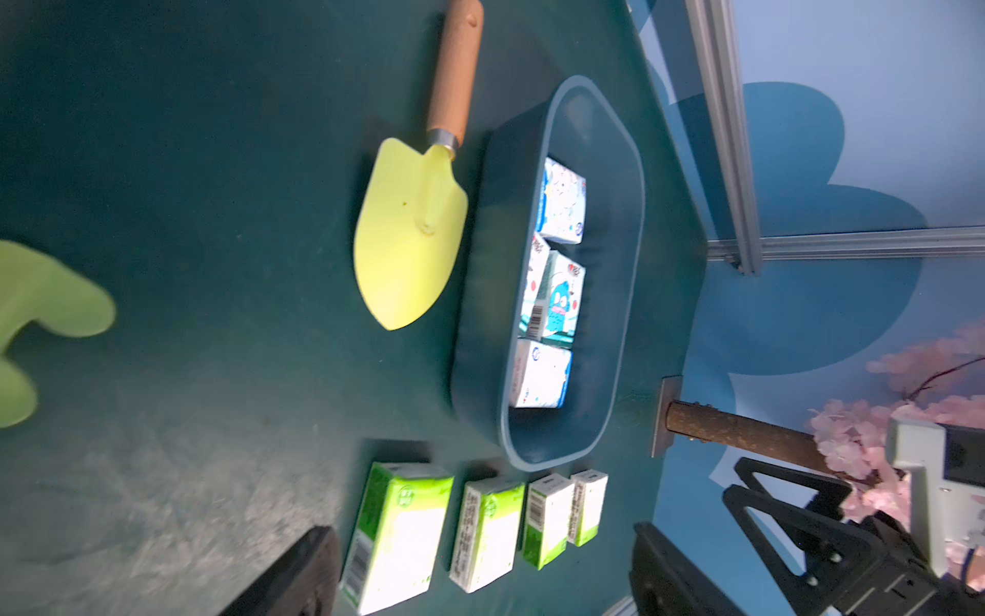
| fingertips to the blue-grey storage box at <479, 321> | 14.2 centimeters |
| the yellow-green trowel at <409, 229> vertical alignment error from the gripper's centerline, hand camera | 4.5 centimeters up |
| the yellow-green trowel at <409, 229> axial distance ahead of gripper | 14.4 centimeters |
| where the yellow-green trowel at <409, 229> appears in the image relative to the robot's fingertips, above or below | above |
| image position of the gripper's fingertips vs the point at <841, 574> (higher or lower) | higher |
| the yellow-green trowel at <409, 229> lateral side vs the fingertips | left |
